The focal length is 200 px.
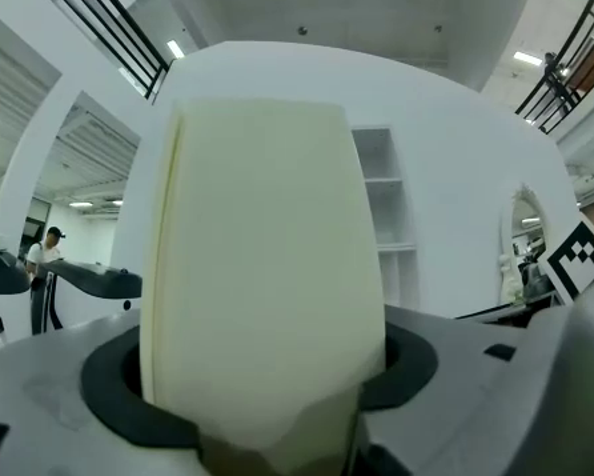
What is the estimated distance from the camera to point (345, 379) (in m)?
0.08

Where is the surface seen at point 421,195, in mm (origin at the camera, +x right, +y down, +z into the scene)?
(644, -195, 967)

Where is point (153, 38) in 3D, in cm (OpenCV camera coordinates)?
(-259.9, -376.0, 201.1)

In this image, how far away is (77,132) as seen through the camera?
127.5cm

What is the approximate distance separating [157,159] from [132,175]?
320mm

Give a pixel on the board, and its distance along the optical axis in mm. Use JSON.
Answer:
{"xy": [263, 246], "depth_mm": 79}

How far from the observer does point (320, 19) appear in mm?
2514

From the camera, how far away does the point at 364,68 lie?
50.94 inches

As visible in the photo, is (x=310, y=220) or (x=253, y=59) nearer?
(x=310, y=220)

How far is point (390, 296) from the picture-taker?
3.430 ft

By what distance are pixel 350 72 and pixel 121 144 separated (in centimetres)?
269.0

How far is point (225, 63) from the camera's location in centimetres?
148.7

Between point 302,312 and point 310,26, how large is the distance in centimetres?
482.8

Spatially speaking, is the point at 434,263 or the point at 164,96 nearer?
the point at 434,263

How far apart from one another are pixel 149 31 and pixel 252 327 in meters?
4.98

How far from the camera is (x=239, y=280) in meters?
0.07

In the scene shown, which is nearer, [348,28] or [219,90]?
[219,90]

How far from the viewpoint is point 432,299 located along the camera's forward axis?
2.804ft
